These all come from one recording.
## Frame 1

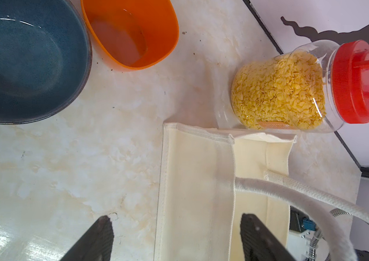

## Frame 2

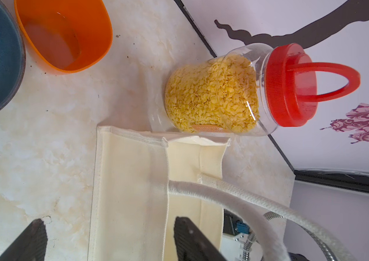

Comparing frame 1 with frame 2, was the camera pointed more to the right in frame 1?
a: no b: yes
a

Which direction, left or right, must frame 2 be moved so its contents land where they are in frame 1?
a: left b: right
b

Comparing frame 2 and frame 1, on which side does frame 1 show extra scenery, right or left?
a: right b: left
b

